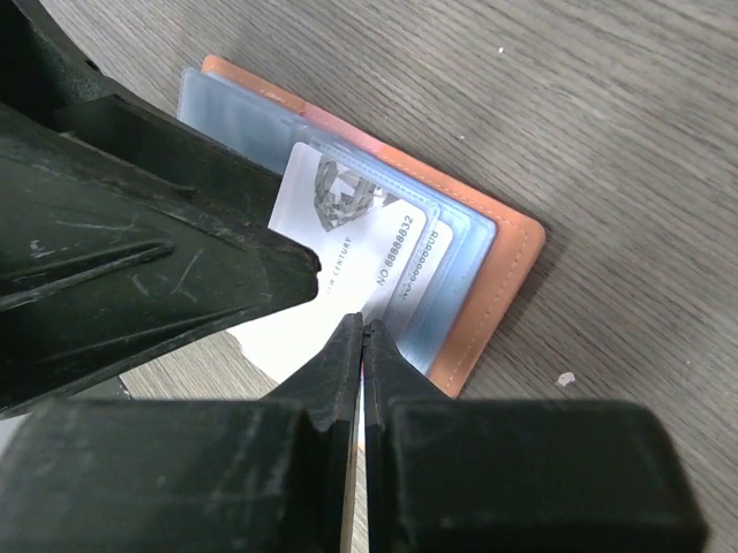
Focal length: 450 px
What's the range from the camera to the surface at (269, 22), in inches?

7 inches

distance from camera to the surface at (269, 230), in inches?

4 inches

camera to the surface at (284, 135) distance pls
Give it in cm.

16 centimeters

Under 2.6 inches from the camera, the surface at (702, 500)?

no

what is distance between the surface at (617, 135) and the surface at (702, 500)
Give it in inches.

4 inches

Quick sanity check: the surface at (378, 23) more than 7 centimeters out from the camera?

yes

